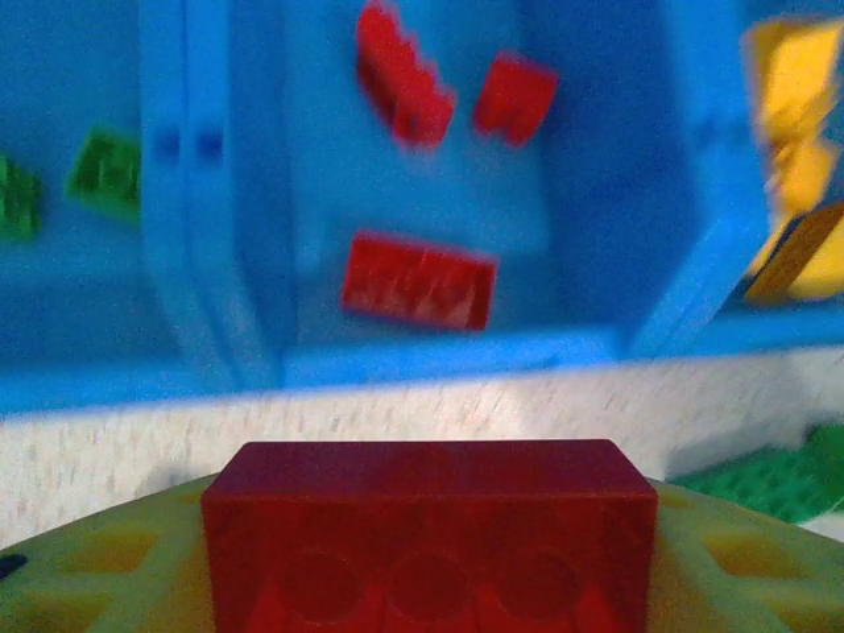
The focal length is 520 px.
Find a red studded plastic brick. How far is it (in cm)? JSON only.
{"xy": [350, 537], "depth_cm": 6.6}
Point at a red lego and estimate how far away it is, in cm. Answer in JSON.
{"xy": [426, 284], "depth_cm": 22.3}
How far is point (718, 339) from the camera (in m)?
0.202
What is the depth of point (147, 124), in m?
0.130
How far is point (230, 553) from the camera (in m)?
0.066
